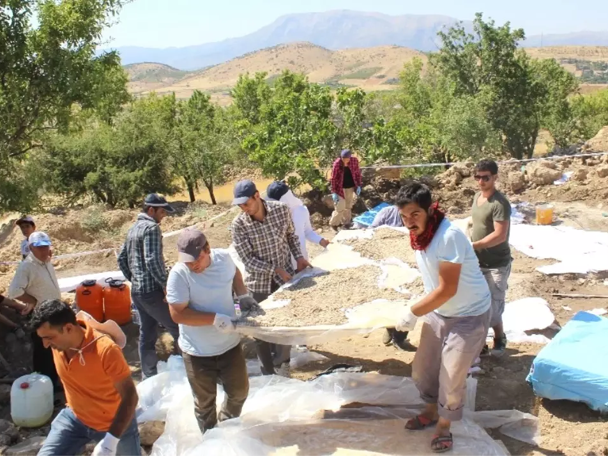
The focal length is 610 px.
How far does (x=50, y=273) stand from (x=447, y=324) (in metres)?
3.72

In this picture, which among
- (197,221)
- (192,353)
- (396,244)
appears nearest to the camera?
(192,353)

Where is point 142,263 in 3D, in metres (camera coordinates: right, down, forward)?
(-1.25, 0.27, 4.80)

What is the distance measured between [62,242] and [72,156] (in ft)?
18.1

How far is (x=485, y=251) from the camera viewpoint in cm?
461

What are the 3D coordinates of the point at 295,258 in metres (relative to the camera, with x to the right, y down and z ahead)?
(-0.07, 0.24, 4.91)

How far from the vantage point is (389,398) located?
4215 mm

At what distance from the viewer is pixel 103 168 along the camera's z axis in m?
17.1

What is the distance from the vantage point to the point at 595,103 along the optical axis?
28.5 meters

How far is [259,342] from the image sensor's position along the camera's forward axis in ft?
15.4

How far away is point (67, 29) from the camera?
5.76 metres

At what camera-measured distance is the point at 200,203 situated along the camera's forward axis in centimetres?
1718

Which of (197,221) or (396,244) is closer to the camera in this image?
(396,244)

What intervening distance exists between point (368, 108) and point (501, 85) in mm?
4848

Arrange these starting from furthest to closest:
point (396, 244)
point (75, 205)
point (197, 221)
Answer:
point (75, 205), point (197, 221), point (396, 244)

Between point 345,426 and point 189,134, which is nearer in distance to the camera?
point 345,426

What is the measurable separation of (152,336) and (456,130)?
13.1 m

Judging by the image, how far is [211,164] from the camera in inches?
739

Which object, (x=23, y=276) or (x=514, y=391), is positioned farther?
(x=23, y=276)

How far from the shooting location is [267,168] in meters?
12.9

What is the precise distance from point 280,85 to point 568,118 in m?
11.4

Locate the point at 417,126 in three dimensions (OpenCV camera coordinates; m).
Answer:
(3.18, -2.84, 17.08)

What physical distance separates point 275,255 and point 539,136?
1279 inches
